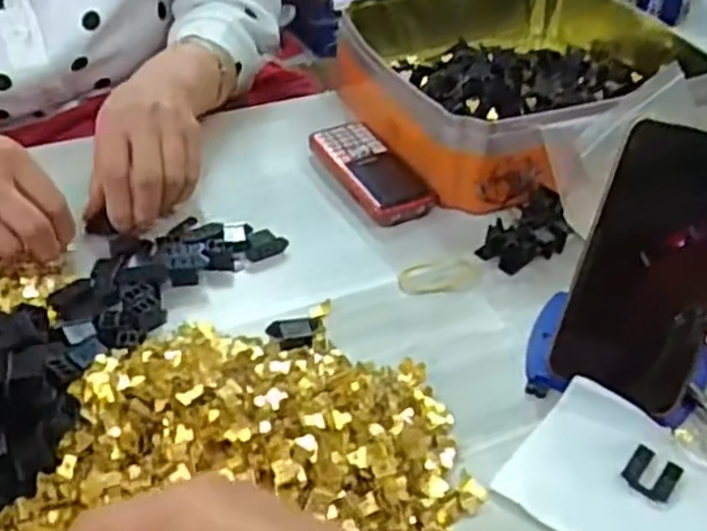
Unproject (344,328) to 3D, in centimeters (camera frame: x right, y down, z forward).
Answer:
(-0.6, 4.1, 51.6)

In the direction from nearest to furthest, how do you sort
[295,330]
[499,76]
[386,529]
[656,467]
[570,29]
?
[386,529] < [656,467] < [295,330] < [499,76] < [570,29]

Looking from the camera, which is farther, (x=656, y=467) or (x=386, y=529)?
(x=656, y=467)

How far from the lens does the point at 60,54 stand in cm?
70.5

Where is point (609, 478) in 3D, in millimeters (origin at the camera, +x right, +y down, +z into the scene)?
(135, 112, 430)

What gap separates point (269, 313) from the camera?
525 millimetres

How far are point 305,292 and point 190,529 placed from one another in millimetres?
266

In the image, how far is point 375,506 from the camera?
387mm

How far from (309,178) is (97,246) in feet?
0.58

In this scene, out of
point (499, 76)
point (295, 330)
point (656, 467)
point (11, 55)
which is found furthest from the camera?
point (11, 55)

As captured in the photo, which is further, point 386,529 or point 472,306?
point 472,306

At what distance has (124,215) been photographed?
555 mm

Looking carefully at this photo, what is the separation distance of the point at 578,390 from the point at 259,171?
308 mm

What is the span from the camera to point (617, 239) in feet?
1.50

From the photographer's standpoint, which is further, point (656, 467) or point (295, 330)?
point (295, 330)

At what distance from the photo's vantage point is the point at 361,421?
0.41 m

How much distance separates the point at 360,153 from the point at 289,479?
0.32 metres

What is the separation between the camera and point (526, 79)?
0.65 meters

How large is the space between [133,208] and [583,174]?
311mm

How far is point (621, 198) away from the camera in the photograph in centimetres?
45.5

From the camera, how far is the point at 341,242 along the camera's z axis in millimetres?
583

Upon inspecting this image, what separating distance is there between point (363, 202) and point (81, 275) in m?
0.21

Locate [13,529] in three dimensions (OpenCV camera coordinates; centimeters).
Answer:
(-16.3, 12.6, 37.9)
